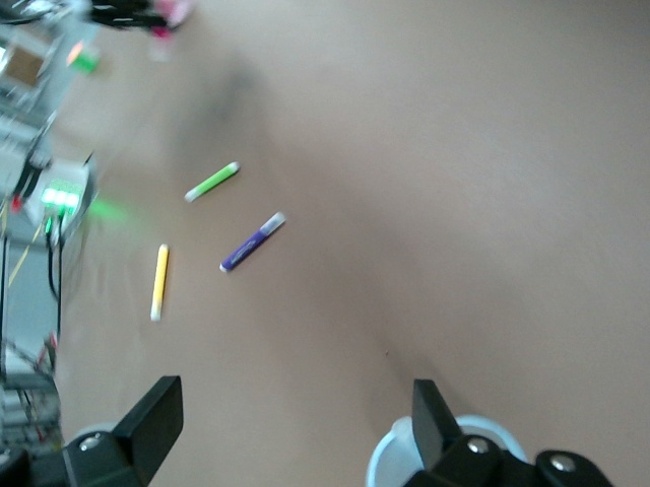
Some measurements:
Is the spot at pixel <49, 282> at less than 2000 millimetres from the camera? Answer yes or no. Yes.
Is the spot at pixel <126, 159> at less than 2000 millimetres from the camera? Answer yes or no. Yes.
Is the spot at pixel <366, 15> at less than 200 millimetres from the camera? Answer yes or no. No.
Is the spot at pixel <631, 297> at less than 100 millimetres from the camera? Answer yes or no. No.
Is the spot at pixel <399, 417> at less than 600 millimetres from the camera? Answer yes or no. Yes.
